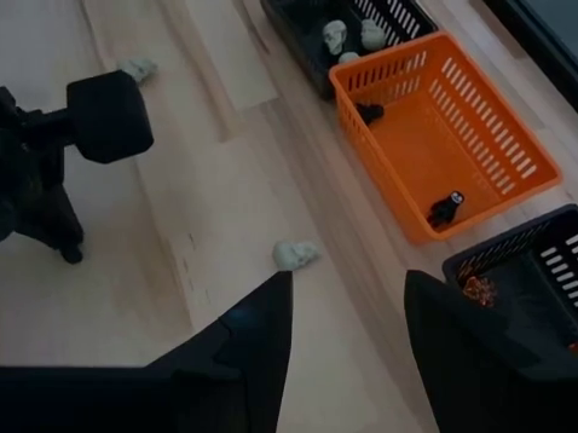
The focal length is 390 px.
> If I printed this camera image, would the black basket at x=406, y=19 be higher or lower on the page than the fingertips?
In the camera image, the black basket at x=406, y=19 appears higher than the fingertips.
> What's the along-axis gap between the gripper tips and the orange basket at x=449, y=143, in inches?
Something like 9.9 in.
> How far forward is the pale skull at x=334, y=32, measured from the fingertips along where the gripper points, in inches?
The pale skull at x=334, y=32: 12.1 in.
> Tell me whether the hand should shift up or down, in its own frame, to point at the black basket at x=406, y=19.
Go up.
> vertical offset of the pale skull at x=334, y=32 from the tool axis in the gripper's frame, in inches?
The gripper should go 3.6 in up.
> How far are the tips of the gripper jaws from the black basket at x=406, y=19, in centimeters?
31.9 cm in a straight line.
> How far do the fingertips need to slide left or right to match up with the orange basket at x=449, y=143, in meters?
Probably 0.113 m to the right.
